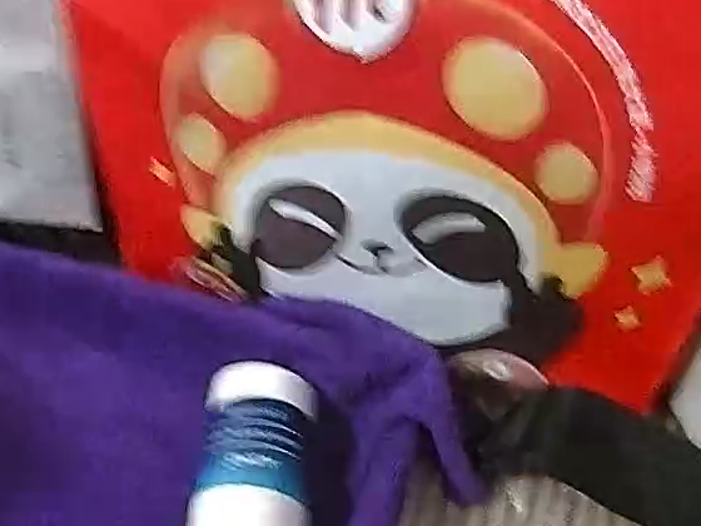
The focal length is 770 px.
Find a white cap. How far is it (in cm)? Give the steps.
Location: (243, 377)
Endpoints: (210, 382), (314, 393)
Size in the image = sqrt((314 - 210)^2 + (393 - 382)^2) = 105 px
Actual size ≈ 3.6 cm
Depth = focal length * actual size / size in the image = 770 * 3.6 / 105 = 26.4 cm
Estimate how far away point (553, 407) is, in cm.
26.5
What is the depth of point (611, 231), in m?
0.221
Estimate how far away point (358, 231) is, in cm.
25.1
